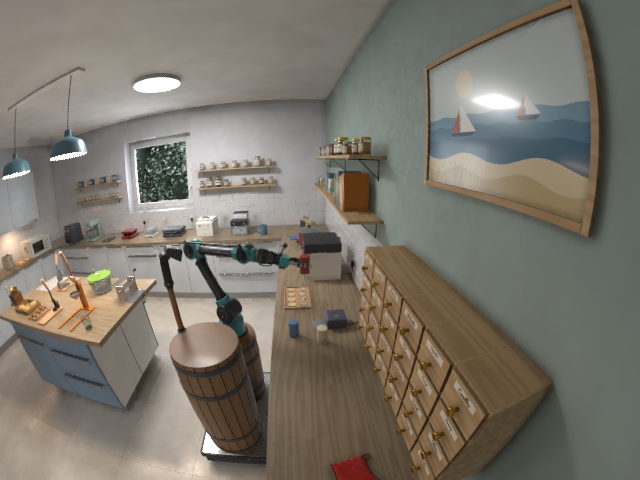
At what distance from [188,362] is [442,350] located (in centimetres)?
103.1

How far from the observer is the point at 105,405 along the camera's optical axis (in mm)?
1419

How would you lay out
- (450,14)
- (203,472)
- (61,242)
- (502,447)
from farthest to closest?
(61,242)
(203,472)
(450,14)
(502,447)

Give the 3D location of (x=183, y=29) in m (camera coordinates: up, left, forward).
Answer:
(1.221, 0.792, 1.014)

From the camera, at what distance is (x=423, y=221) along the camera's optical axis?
91.8 centimetres

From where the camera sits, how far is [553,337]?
336 mm

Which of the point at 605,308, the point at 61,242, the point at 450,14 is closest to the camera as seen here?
the point at 605,308

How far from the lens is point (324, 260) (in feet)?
6.644

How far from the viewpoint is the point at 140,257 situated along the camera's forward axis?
3046 millimetres

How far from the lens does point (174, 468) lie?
43.30 inches

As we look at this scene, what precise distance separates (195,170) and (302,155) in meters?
1.558

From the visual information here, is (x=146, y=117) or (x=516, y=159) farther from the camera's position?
(x=146, y=117)

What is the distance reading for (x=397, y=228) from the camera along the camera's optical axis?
1.175m

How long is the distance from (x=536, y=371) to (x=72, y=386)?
292.7 cm

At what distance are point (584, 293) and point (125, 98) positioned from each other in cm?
347.1

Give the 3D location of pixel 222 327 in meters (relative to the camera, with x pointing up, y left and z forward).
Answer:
(-0.459, 0.511, 1.249)

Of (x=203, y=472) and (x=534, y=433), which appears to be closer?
(x=534, y=433)

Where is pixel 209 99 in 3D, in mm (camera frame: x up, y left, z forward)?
(1798, 1414, 2796)

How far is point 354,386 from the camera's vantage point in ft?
3.420

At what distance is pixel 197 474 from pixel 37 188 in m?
5.055

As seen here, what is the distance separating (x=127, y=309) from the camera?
4.943 feet

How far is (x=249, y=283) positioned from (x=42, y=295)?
257.2 centimetres

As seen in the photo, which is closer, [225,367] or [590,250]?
[590,250]
